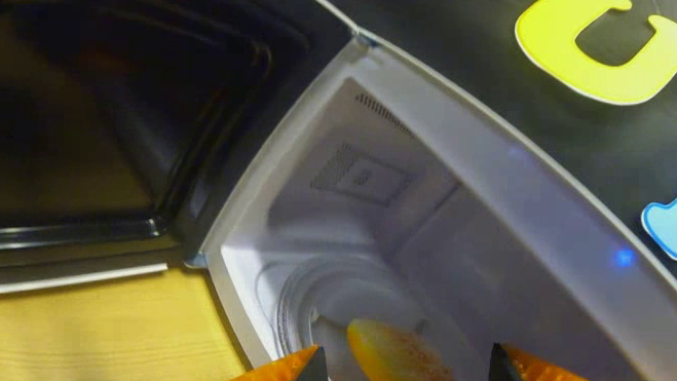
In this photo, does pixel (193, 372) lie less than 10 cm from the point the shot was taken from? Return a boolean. false
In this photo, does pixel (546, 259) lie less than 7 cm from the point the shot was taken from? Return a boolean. false
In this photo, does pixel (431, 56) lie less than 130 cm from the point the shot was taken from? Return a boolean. true
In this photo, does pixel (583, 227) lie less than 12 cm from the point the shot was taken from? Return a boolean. true
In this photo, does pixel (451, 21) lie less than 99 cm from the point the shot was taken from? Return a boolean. true
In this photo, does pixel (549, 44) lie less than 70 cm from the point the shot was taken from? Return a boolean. true
